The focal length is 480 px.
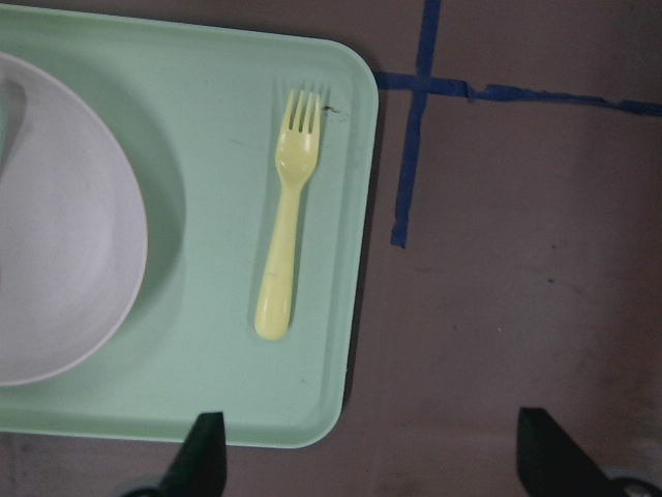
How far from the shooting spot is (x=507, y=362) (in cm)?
34.1

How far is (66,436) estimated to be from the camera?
1.096ft

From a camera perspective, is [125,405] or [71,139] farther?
[125,405]

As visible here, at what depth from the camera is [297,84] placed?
29.4 cm

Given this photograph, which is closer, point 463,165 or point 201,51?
point 201,51

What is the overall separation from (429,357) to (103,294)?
222mm

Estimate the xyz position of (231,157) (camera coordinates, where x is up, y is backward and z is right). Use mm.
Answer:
(56, -300, -64)

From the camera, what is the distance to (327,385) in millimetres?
334

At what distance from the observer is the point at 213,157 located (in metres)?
0.299

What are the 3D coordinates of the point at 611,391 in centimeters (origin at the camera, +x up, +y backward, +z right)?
(-10.5, -35.1, 20.4)

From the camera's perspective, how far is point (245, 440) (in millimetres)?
334

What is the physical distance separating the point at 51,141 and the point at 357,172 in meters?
0.186

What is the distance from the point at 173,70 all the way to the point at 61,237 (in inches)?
4.93

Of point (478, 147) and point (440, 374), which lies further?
point (440, 374)

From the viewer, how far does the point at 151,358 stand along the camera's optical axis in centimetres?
32.4

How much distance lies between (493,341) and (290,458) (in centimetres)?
16.7

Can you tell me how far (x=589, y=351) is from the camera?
1.126ft

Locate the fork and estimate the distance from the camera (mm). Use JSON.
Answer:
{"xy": [287, 238], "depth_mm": 306}
